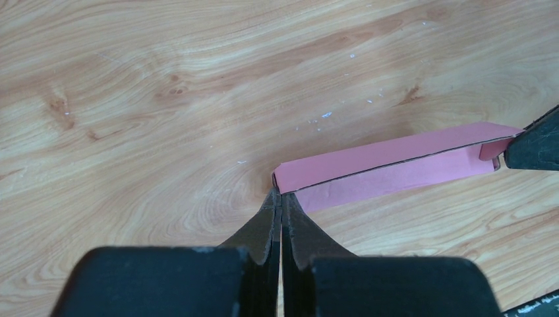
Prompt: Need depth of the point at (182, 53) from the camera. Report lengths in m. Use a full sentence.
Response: The estimated depth of the point at (182, 53) from the camera is 0.226 m.

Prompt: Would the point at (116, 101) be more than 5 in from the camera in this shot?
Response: Yes.

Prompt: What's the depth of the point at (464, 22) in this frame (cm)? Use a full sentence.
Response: From the lens, the point at (464, 22) is about 24.2 cm away.

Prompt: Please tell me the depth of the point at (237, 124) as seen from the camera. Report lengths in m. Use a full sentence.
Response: The distance between the lens and the point at (237, 124) is 0.229 m.

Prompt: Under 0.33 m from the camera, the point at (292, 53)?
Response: Yes.

